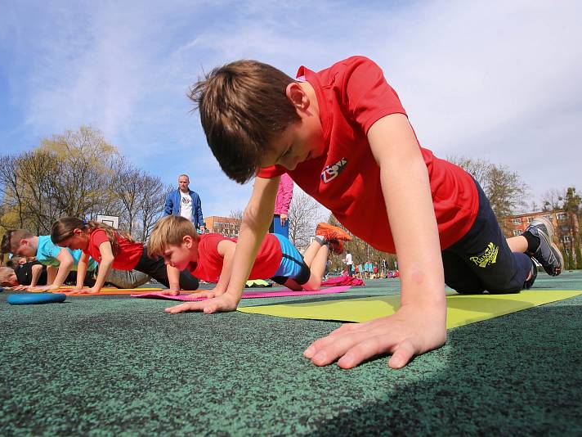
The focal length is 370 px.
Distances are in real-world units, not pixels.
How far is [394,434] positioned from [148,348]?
83 cm

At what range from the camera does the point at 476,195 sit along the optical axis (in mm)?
2147

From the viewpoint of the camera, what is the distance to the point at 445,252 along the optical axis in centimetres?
252

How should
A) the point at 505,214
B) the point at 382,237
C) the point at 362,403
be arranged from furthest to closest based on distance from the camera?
the point at 505,214 → the point at 382,237 → the point at 362,403

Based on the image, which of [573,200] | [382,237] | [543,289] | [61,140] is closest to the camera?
[382,237]

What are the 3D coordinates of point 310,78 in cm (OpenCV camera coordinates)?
(8, -61, 162)

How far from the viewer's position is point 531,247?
345 centimetres

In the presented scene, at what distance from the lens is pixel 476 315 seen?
60.5 inches

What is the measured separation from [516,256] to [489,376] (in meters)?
2.65

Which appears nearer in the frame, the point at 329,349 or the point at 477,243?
the point at 329,349

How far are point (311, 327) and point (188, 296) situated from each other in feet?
8.30

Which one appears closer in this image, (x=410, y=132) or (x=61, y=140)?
(x=410, y=132)

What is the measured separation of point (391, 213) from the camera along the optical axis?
1.08m

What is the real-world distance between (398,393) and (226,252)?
3.27 metres

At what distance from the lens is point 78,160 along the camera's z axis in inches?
840

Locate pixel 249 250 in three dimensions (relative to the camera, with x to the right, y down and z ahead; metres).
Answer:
(-0.23, 0.18, 2.13)

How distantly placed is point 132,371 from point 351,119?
1175mm

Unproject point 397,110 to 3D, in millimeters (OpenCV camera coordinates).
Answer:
(348, -350, 1202)

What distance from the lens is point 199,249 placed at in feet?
14.2

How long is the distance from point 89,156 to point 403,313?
947 inches

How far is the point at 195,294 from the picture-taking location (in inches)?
154

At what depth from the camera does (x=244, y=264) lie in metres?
2.13

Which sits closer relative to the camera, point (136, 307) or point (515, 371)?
point (515, 371)
